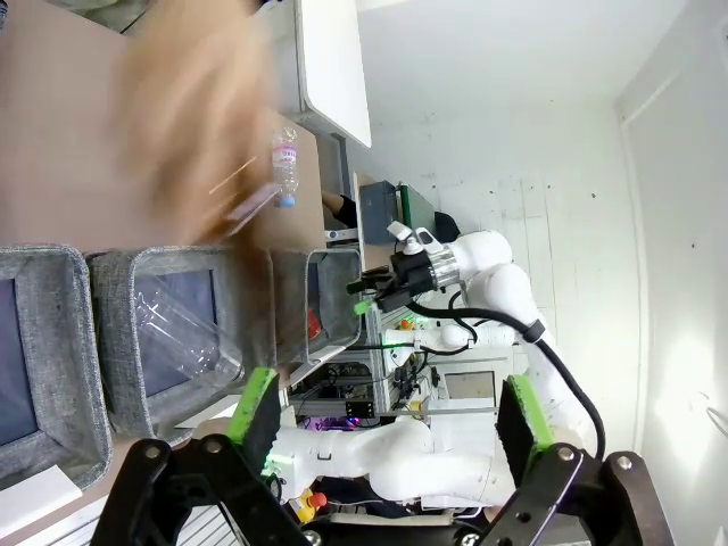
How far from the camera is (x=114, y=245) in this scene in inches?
17.90

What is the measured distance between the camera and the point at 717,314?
6.553ft

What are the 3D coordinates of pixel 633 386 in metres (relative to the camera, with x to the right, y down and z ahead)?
(2.364, 0.940, 3.002)

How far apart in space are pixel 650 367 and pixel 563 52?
260.4cm

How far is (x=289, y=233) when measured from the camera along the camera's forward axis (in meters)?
0.90

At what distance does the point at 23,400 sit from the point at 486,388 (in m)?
2.86

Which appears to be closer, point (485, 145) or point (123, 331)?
point (123, 331)

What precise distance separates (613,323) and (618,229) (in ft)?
2.64

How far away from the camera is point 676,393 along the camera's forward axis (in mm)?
2438

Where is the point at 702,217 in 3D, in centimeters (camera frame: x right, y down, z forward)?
(229.3, -41.5, 209.7)

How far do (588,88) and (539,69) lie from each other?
0.53 metres

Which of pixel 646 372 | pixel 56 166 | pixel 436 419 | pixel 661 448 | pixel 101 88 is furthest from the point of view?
pixel 646 372

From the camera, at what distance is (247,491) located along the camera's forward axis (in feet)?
0.27

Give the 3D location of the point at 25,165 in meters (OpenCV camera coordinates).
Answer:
(-0.365, -0.122, 0.324)

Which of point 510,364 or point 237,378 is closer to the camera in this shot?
point 237,378

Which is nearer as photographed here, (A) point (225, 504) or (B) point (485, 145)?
(A) point (225, 504)

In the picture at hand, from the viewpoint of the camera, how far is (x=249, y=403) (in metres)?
0.12

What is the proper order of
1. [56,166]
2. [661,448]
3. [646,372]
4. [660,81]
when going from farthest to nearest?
[646,372] → [661,448] → [660,81] → [56,166]

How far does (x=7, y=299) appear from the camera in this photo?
11.67 inches

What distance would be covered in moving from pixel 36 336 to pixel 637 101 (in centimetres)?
373.4

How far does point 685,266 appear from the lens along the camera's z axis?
7.667 ft

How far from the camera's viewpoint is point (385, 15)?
7.417 feet

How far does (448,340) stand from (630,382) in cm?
221.0
